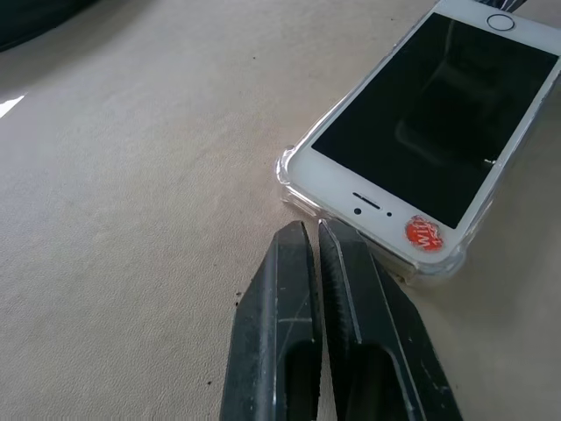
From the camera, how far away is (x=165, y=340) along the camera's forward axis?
0.09 metres

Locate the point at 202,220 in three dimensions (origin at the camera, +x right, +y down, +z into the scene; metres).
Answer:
(-0.025, 0.003, 0.113)

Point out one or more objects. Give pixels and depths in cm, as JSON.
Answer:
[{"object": "small round orange sticker", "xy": [422, 234], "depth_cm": 9.4}]

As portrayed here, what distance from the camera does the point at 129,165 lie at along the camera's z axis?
12.9 cm

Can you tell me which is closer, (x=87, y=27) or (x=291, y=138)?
(x=291, y=138)

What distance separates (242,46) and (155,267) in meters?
0.10

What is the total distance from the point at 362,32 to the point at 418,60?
27 millimetres

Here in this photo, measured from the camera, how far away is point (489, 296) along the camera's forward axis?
0.321 ft

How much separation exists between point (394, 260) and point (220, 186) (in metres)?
0.06

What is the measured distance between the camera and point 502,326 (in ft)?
0.31

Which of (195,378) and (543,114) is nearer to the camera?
(195,378)

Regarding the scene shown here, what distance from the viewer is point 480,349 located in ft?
0.30

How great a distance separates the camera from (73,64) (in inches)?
5.68

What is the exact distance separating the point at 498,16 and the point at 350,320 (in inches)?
6.29

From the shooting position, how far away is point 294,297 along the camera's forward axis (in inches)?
2.75

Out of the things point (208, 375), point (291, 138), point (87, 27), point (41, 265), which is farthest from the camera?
point (87, 27)

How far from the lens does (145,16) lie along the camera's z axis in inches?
6.58

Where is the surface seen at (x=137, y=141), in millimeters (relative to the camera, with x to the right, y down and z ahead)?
(-57, -28, 137)
